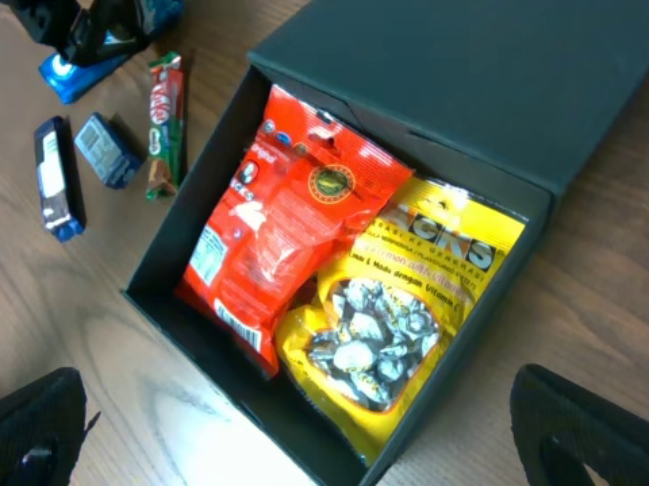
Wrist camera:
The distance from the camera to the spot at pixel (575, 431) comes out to 7 cm.
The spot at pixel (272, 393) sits 28 cm from the camera.
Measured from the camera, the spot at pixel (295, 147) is 29 cm away.
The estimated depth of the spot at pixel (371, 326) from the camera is 26 cm.
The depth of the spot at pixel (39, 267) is 45 cm.
